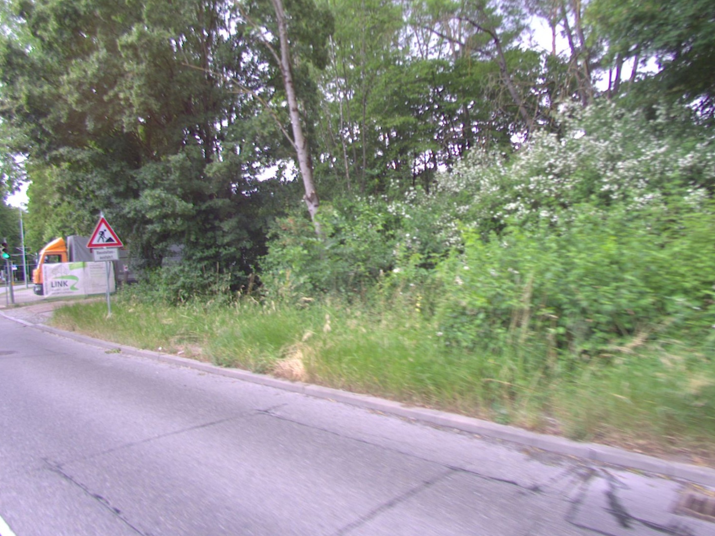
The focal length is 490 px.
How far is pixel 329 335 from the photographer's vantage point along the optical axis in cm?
722

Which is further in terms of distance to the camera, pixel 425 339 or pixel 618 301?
pixel 425 339

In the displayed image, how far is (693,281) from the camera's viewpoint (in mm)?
5071

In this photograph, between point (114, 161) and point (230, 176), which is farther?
point (114, 161)

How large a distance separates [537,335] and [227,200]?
922cm

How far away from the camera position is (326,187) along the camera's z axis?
790 inches

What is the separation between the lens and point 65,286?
81.8ft

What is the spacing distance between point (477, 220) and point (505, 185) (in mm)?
1590

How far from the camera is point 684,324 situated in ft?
16.2

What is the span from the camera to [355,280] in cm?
965

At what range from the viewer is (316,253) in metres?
10.8

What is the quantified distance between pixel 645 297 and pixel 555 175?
649 cm

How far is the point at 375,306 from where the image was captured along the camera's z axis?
8.64 m

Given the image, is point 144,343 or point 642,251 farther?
point 144,343

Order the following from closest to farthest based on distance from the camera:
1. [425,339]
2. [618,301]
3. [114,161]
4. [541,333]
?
[618,301] < [541,333] < [425,339] < [114,161]

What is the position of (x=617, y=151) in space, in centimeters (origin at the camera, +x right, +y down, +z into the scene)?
(520, -226, 990)

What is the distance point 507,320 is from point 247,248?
31.8 ft

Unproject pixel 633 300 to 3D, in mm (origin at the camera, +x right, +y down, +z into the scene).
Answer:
(2522, 292, 4513)

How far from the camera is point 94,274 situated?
25609mm

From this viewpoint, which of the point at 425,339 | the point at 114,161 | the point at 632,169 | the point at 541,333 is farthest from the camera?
the point at 114,161

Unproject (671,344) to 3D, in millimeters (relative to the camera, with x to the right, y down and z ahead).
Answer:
(3008, 713, 4741)

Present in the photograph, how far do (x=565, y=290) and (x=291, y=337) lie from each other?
3.83m

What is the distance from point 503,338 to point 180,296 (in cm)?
1071
